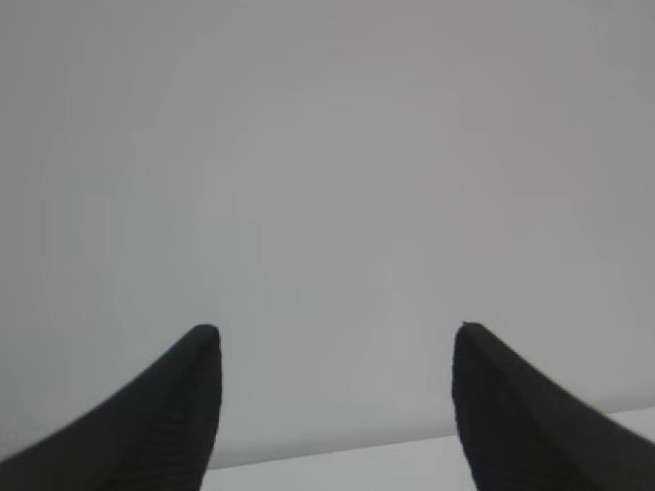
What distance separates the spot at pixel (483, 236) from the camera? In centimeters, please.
Around 52.7 cm.
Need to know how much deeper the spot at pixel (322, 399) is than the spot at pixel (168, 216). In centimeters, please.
Around 10.5 cm.
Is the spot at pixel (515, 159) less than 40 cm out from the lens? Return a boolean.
False
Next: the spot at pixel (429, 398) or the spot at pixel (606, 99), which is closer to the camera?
The spot at pixel (606, 99).
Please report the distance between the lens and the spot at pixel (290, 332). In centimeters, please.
Around 54.9 cm.
